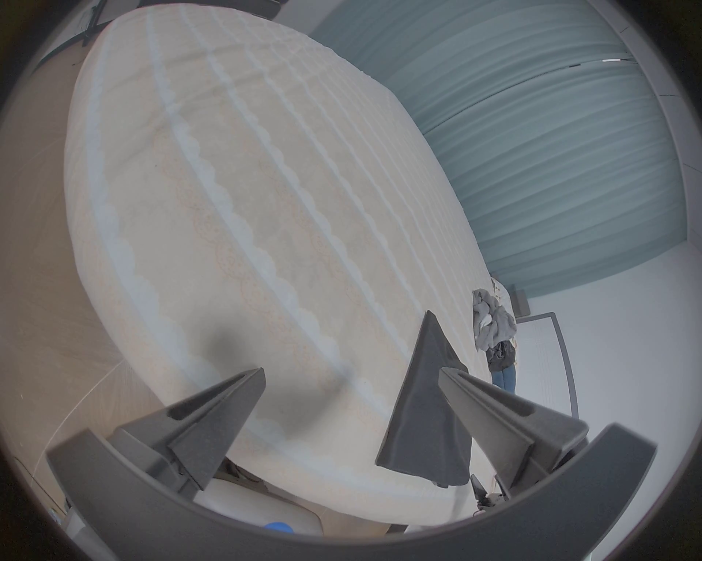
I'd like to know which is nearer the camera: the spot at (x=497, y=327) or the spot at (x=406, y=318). That would be the spot at (x=406, y=318).
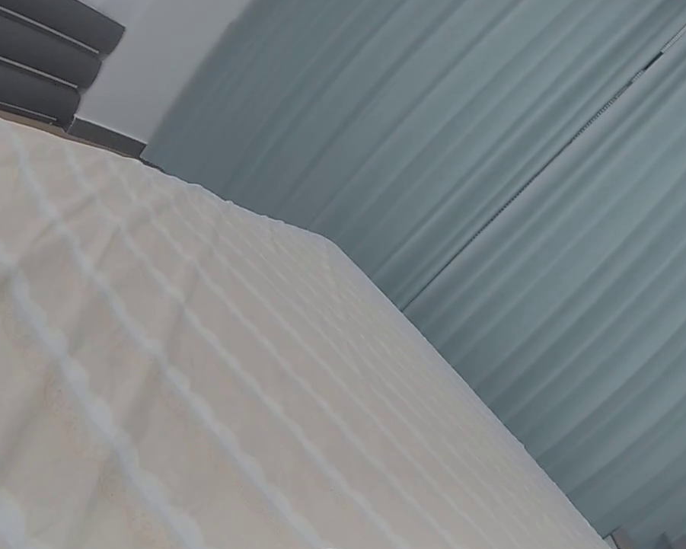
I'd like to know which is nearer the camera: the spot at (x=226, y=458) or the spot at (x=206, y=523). That would be the spot at (x=206, y=523).
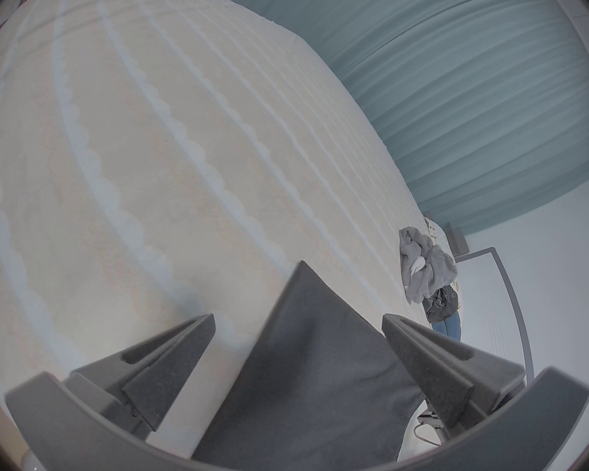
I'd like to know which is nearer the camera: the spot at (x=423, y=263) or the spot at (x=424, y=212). That would be the spot at (x=423, y=263).
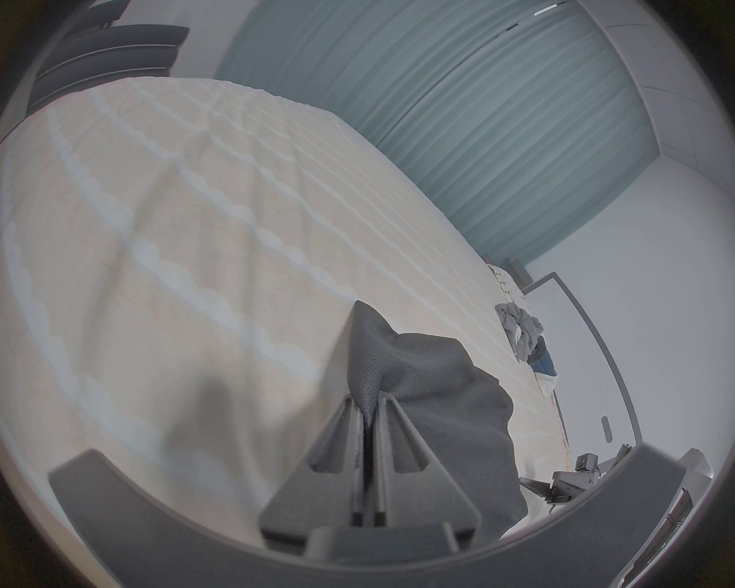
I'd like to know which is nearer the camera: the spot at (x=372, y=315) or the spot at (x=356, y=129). That would be the spot at (x=372, y=315).
